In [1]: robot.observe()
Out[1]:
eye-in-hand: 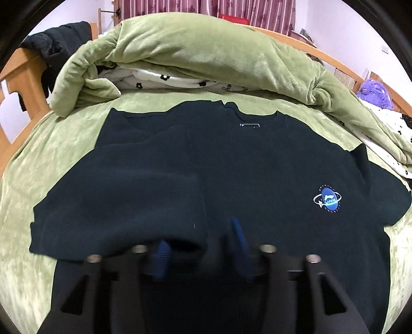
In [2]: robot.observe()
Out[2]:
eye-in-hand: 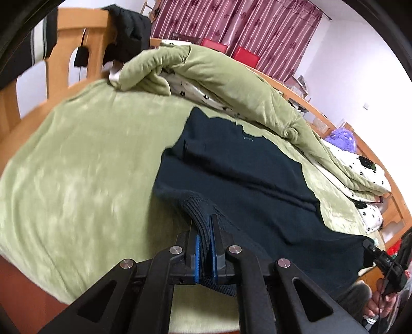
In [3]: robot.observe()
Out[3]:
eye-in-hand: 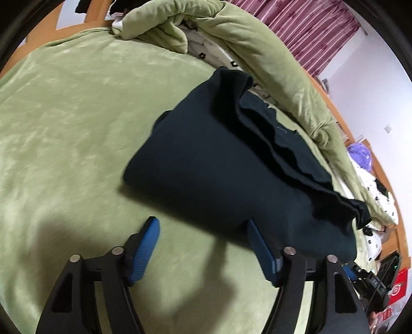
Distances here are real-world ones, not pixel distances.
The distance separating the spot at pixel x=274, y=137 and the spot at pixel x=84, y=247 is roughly 20.8 cm.
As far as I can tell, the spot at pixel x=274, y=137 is 16.4 cm from the camera.
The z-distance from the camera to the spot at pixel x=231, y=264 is 12.6 cm.
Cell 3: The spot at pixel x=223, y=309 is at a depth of 9.8 cm.
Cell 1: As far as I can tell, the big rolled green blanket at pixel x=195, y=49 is 28.4 cm from the camera.
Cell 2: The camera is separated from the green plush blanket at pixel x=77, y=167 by 25.2 cm.
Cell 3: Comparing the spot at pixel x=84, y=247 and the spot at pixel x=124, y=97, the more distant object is the spot at pixel x=124, y=97.
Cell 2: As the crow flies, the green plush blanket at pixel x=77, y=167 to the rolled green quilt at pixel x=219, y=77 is 60.1 cm.
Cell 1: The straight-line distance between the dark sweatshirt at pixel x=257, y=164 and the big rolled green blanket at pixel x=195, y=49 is 31.2 cm.
